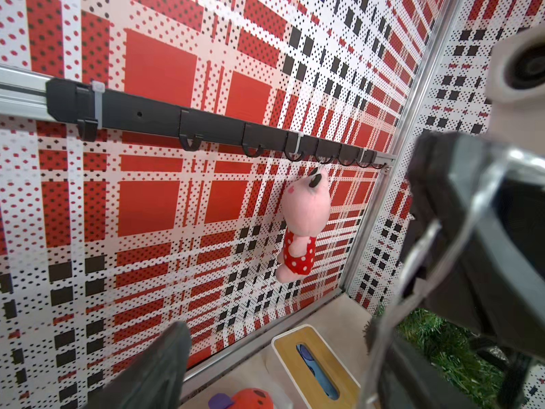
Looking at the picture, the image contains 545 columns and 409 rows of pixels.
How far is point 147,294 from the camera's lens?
1.169 ft

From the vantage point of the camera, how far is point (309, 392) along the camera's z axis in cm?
41.9

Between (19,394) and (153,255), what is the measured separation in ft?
0.692

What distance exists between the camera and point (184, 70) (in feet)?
0.830

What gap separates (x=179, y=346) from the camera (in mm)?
90

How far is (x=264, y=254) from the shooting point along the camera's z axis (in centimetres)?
51.9

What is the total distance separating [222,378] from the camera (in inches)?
18.53

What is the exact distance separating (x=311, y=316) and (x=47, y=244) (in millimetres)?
619

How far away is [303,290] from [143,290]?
0.494 m

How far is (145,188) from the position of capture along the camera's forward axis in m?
0.283

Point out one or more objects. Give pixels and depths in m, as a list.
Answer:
- box (286,351): 0.483 m

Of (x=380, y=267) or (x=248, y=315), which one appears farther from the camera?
(x=380, y=267)

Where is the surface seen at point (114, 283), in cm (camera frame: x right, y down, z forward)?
(-21.1, 9.9, 31.2)

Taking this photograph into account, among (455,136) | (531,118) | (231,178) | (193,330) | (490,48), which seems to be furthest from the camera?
(490,48)

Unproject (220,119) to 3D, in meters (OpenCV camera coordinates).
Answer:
(-0.059, -0.091, 0.264)

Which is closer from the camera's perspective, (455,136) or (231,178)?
(455,136)

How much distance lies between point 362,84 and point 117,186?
1.579ft

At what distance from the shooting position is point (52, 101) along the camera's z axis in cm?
16.9
